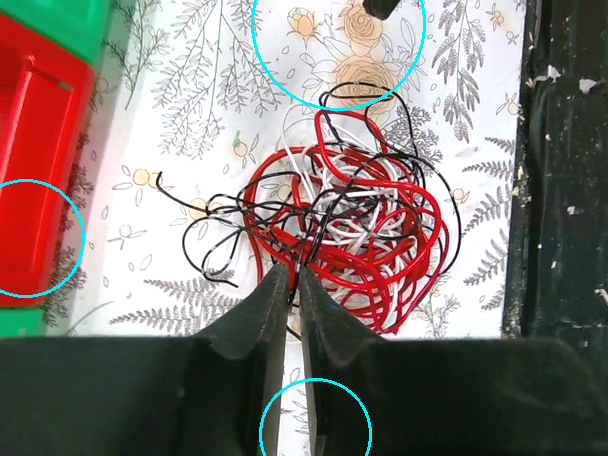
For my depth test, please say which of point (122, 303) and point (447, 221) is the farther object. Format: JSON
{"estimate": "point (447, 221)"}
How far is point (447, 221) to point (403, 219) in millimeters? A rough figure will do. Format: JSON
{"estimate_mm": 62}
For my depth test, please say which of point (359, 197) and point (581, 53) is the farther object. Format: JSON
{"estimate": "point (581, 53)"}
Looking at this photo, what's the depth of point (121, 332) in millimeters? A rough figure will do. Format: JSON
{"estimate_mm": 202}
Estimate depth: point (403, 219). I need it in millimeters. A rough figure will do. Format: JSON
{"estimate_mm": 188}
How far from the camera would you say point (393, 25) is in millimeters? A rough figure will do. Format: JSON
{"estimate_mm": 240}
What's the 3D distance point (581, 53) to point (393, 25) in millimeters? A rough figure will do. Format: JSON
{"estimate_mm": 143}
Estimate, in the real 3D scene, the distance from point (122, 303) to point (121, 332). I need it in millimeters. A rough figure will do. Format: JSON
{"estimate_mm": 16}
